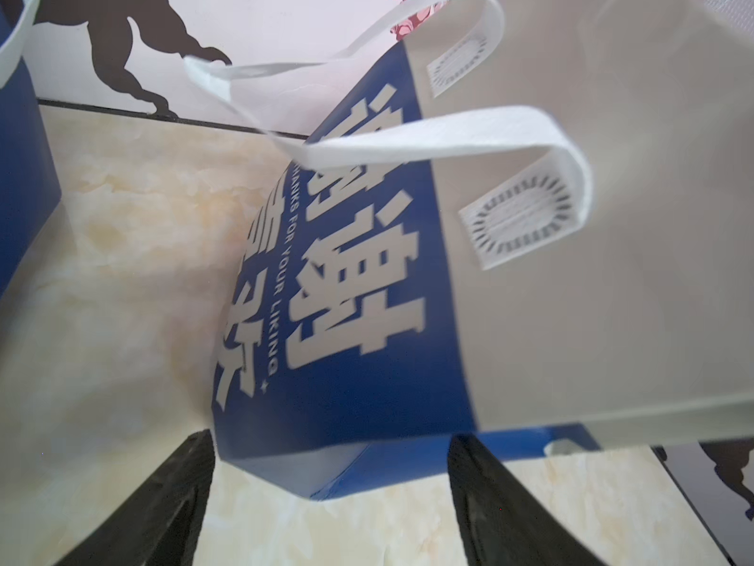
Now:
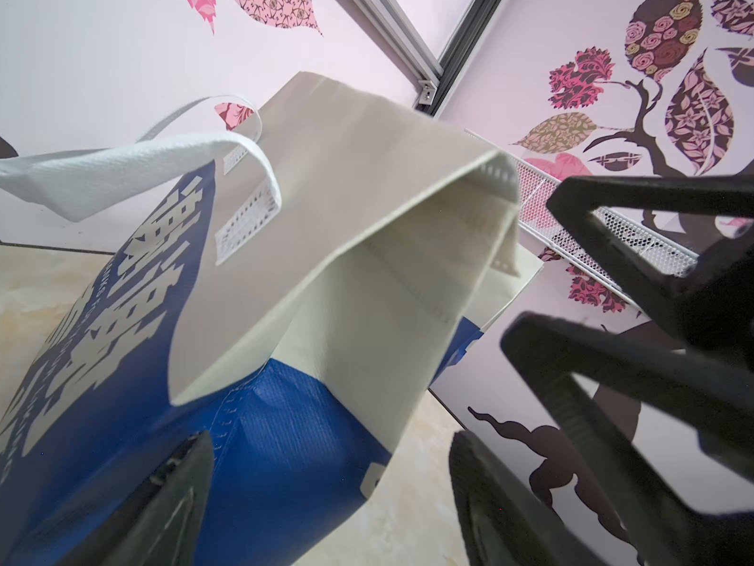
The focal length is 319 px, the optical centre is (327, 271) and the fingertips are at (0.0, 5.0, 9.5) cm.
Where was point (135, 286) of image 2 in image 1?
[349, 228]
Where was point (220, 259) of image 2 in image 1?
[486, 264]
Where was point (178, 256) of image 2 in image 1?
[400, 212]
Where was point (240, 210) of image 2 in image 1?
[497, 191]
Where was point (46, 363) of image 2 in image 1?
[265, 271]
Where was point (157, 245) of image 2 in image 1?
[352, 173]
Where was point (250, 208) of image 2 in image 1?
[517, 195]
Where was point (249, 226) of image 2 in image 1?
[523, 227]
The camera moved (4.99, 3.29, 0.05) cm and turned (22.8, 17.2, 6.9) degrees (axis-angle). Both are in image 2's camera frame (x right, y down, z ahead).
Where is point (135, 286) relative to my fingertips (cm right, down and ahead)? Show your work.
Same point in image 1: (349, 228)
Lens distortion: small
Corrected for the turn = (349, 228) rotated by (-22.8, -17.2, -6.9) degrees = (252, 362)
Shift in x = 252 - 135 = 117 px
Pixels from centre = 252 - 327 = -75 px
Depth = (focal length · move right - pixels from centre · move ahead) / shift = (319 · 4.99 - (-75) · 0.05) / 117 = (1591.81 - (-3.75)) / 117 = 1595.56 / 117 = 13.6 cm
Right of the camera = (x - centre x) · depth / focal length = (135 - 327) · 13.6 / 319 = -8.2 cm
Down from the camera = (y - centre y) · depth / focal length = (286 - 271) · 13.6 / 319 = 0.6 cm
From the fingertips = (right, down, depth) - fingertips = (-8.2, 0.6, 13.6) - (0.0, 5.0, 9.5) = (-8.2, -4.4, 4.1) cm
Between the fingers? no
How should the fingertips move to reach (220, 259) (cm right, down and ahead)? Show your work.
Same point in image 1: (486, 264)
Lens distortion: small
Corrected for the turn = (486, 264) rotated by (-22.8, -17.2, -6.9) degrees = (390, 378)
Shift in x = 390 - 220 = 170 px
Pixels from centre = 390 - 327 = 63 px
Depth = (focal length · move right - pixels from centre · move ahead) / shift = (319 · 4.99 - 63 · 0.05) / 170 = (1591.81 - 3.15) / 170 = 1588.66 / 170 = 9.3 cm
Right of the camera = (x - centre x) · depth / focal length = (220 - 327) · 9.3 / 319 = -3.1 cm
Down from the camera = (y - centre y) · depth / focal length = (259 - 271) · 9.3 / 319 = -0.3 cm
From the fingertips = (right, down, depth) - fingertips = (-3.1, -0.3, 9.3) - (0.0, 5.0, 9.5) = (-3.1, -5.3, -0.2) cm
Between the fingers? no
